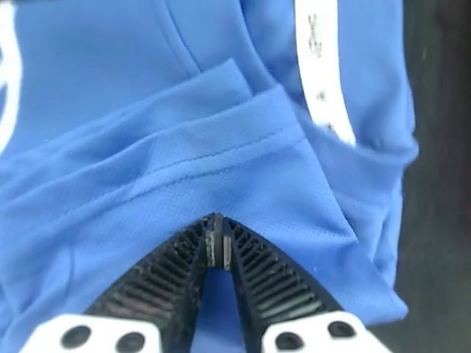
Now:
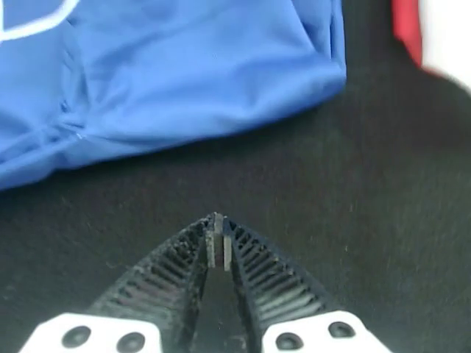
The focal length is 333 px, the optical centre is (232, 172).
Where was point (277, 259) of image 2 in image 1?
on the gripper
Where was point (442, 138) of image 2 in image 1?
out of view
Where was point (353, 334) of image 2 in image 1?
on the gripper
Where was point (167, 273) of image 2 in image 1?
on the gripper
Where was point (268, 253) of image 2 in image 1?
on the gripper
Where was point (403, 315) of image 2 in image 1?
out of view
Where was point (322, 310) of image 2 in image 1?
on the gripper
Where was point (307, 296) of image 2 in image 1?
on the gripper
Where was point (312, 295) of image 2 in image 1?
on the gripper
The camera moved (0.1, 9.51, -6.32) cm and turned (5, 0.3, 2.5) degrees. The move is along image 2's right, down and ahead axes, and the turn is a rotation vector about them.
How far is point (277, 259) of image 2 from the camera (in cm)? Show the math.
In image 1: it moves with the camera, so can't triangulate
Depth by eye ≈ 10.1 cm
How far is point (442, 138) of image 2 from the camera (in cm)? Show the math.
In image 1: out of view, so can't triangulate
Depth by eye ≈ 19.7 cm
